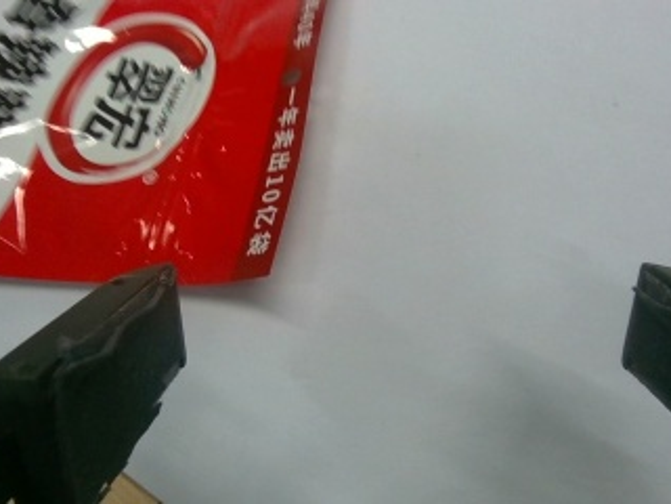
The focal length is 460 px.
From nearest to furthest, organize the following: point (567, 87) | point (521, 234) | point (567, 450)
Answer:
point (567, 450)
point (521, 234)
point (567, 87)

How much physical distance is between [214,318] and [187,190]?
4.5 cm

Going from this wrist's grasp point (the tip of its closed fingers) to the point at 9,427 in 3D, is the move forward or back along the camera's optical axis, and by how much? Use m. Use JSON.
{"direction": "back", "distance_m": 0.054}

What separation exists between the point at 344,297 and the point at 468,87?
9.6 centimetres

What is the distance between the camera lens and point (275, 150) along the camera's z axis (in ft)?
0.492

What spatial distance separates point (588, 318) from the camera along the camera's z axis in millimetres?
131

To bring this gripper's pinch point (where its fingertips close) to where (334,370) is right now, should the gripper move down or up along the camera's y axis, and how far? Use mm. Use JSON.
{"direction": "down", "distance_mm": 26}

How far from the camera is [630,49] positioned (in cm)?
17.3

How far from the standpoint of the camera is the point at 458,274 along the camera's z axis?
0.460 ft

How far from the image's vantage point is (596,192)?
14.7 cm

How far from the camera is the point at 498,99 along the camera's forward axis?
168 millimetres

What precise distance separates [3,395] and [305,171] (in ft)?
0.389

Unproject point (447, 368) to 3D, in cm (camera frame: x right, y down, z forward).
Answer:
(3.2, 3.3, 12.8)

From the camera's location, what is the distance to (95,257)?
5.91 inches

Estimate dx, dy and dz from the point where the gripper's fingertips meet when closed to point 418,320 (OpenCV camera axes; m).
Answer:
(0.010, 0.012, 0.024)

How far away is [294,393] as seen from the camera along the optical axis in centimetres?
13.0

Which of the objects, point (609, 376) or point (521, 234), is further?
point (521, 234)

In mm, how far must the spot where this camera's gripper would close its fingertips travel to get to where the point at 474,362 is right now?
38

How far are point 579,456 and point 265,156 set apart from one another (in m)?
0.127

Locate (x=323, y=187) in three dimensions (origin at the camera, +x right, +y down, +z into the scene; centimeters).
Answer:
(-0.4, -2.2, 15.8)

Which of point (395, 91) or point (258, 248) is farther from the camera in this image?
point (395, 91)

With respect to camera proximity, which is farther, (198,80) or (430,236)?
(198,80)

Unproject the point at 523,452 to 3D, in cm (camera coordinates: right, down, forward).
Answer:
(5.0, 5.3, 11.8)

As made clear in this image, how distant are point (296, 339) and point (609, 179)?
11.7 cm

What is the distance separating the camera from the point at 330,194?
0.514 feet

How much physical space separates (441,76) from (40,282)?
0.520 ft

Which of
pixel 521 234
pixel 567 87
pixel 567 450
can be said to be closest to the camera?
pixel 567 450
